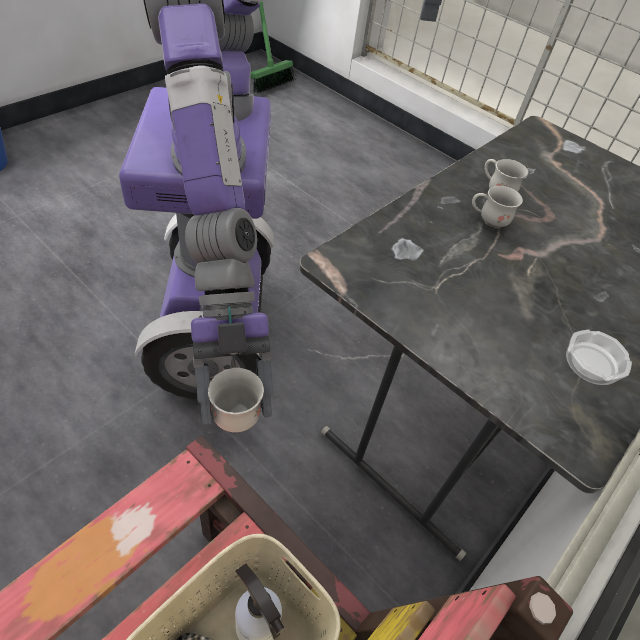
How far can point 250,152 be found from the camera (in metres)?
1.185

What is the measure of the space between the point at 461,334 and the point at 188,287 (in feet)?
2.611

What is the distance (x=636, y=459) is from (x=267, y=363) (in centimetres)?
53.4

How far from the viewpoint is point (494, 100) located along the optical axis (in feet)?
8.911

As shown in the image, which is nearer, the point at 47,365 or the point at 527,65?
the point at 47,365

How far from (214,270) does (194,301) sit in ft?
2.539

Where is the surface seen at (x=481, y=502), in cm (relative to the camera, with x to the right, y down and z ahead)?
(45.8, 51.7, 151.9)

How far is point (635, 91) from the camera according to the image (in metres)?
2.974

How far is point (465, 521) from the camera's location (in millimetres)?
1478

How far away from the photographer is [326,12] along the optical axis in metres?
2.772

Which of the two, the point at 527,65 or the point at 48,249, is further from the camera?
the point at 527,65

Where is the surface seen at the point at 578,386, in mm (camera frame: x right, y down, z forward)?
(414, 106, 858)

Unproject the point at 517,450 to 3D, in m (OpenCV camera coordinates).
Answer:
(0.604, 0.399, 1.640)

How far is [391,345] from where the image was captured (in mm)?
1853

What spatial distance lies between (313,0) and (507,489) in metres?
2.551

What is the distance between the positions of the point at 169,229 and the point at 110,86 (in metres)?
1.417

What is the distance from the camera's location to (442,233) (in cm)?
107.1

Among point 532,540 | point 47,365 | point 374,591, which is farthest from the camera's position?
point 47,365

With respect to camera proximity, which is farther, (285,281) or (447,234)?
(285,281)

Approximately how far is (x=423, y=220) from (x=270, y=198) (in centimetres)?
132.6

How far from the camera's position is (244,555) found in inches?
32.80

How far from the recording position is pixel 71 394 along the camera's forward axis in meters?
1.597

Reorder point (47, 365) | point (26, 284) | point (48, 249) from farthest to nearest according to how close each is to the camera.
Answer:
point (48, 249)
point (26, 284)
point (47, 365)
